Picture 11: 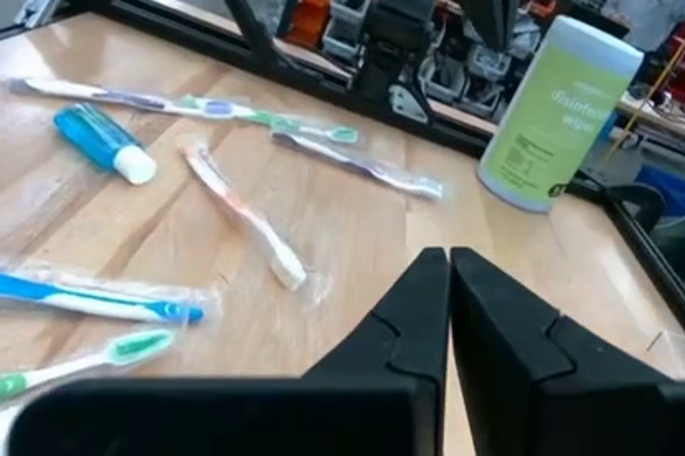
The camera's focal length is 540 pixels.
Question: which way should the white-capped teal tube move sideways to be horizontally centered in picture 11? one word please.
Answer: Right

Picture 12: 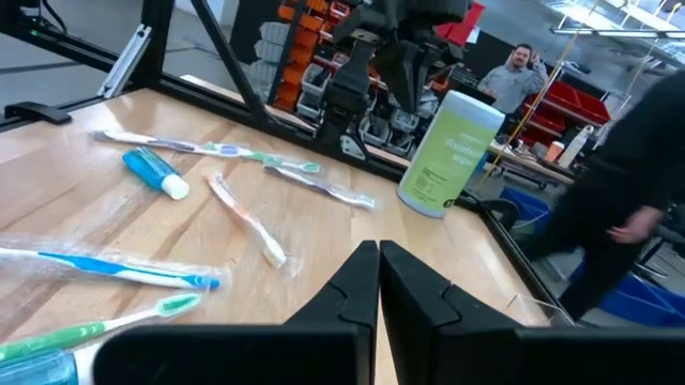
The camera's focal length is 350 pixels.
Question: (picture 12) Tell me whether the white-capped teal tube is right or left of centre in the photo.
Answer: Left

